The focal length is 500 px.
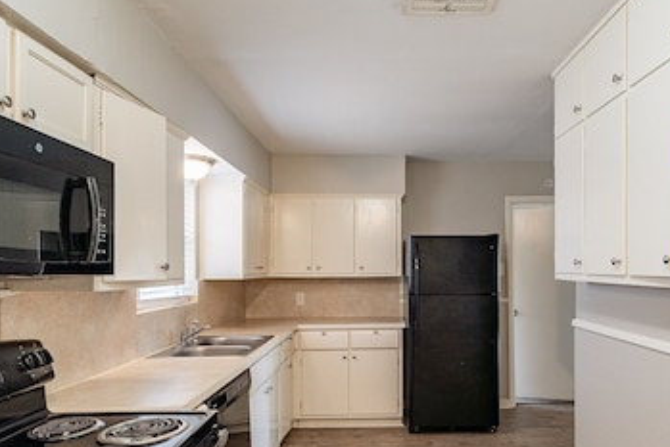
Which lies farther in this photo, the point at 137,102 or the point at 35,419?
the point at 137,102

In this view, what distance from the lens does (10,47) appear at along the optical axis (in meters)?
1.54

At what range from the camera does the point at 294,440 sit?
402 cm

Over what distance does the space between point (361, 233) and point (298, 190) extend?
0.74m

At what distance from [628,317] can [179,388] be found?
1995mm

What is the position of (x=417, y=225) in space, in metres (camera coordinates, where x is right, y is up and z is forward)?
(0.87, -0.04, 5.09)

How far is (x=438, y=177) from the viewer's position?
5.12m

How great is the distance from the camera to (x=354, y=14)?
226 cm

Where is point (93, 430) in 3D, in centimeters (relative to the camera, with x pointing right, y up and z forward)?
(-72, -63, 155)

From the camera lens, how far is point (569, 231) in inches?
101

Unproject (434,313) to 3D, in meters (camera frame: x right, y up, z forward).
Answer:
(0.88, -0.79, 4.20)

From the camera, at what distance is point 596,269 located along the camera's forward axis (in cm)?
224

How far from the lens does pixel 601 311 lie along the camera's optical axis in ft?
7.97

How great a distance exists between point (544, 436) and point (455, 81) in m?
2.91

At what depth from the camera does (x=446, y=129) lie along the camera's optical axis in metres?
3.99

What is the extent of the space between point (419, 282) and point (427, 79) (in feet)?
6.14

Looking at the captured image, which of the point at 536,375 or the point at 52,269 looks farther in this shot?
the point at 536,375

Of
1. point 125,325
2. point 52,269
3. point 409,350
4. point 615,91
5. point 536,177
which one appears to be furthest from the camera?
point 536,177

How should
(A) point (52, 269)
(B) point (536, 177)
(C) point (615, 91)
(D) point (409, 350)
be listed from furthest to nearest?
(B) point (536, 177) → (D) point (409, 350) → (C) point (615, 91) → (A) point (52, 269)

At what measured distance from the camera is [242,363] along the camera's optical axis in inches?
103

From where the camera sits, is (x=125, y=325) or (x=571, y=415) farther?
(x=571, y=415)

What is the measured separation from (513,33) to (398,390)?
10.0ft

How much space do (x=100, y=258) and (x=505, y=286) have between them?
4.16 metres
